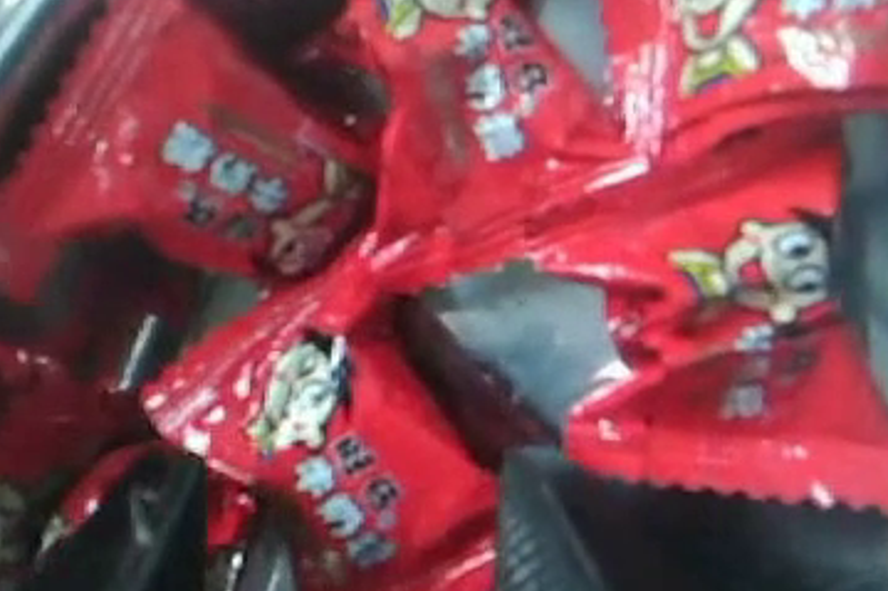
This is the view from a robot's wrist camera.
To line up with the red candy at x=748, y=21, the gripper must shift right.
